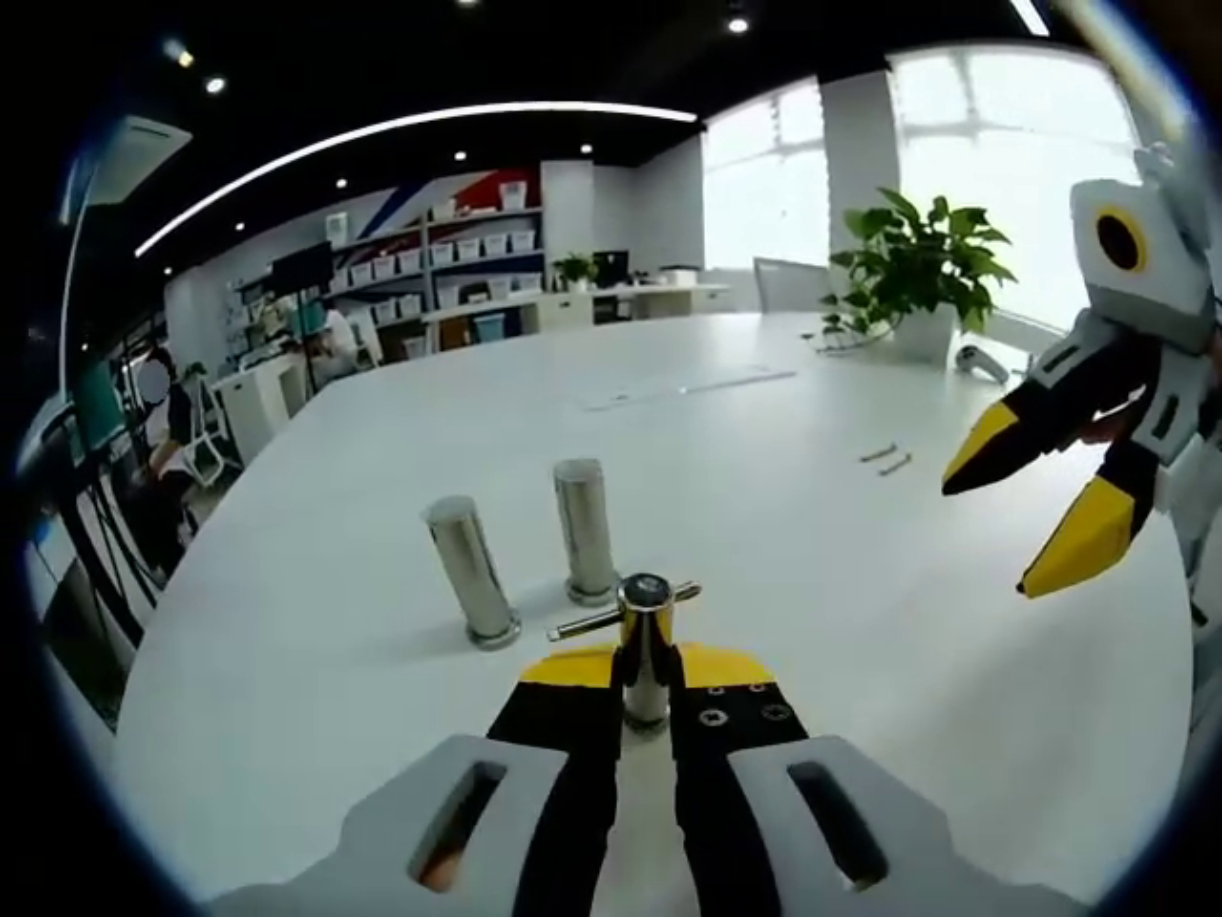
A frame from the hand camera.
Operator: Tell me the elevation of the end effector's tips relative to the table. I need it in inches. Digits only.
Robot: 1.2
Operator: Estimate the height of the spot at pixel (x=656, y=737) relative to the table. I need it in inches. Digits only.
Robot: 0.0
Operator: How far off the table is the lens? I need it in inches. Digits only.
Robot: 5.4
